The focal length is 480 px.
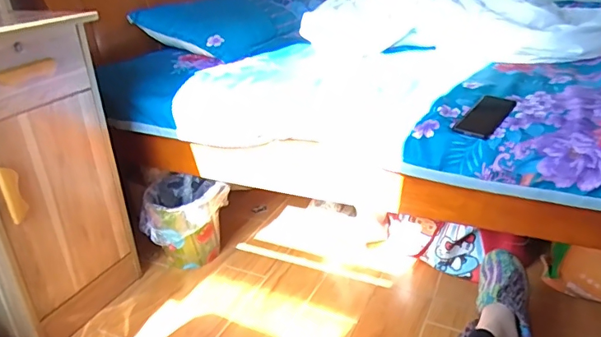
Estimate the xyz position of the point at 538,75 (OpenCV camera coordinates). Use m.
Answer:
(0.616, -0.242, 1.233)

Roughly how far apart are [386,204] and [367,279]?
0.265 metres

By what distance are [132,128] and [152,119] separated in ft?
0.348

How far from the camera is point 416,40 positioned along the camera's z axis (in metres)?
1.611

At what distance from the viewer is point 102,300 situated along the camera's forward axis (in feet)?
4.172

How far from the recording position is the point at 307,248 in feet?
5.068

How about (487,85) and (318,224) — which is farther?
(318,224)

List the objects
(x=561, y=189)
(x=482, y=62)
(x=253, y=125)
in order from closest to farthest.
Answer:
1. (x=561, y=189)
2. (x=253, y=125)
3. (x=482, y=62)

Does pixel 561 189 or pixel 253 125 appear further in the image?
pixel 253 125

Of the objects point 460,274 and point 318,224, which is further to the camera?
point 318,224

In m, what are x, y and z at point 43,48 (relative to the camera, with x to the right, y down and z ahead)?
(-0.568, -0.264, 1.049)

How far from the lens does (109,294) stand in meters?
1.291

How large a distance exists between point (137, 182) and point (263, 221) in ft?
1.486

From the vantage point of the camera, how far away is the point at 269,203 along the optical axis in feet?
5.895

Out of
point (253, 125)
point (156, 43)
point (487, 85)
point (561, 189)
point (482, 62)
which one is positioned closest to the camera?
point (561, 189)

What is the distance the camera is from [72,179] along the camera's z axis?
1.188 metres

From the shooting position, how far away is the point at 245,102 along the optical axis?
4.297 ft

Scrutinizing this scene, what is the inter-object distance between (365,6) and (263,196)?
79.9cm

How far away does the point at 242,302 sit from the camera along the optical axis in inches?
50.97

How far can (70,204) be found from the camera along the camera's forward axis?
118.7cm

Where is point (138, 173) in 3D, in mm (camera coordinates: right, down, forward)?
(-546, 15, 1603)

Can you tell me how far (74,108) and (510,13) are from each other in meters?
1.284

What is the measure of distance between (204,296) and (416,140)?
2.392 feet
